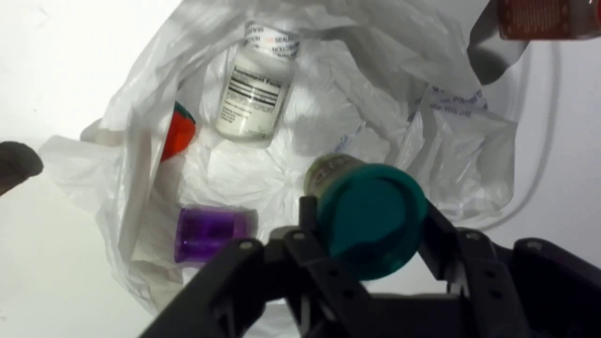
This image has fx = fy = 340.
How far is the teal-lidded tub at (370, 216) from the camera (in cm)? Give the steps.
Real span ≈ 4.7 cm
Edges: (317, 208), (420, 234)
Span in the image = √((420 − 317)² + (234 − 208)²) = 106 px
Depth = focal length × real span ÷ span in the image = 340 × 4.7 ÷ 106 = 15.1 cm
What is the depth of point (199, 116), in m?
0.280
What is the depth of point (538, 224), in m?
0.397
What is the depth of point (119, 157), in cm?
19.6
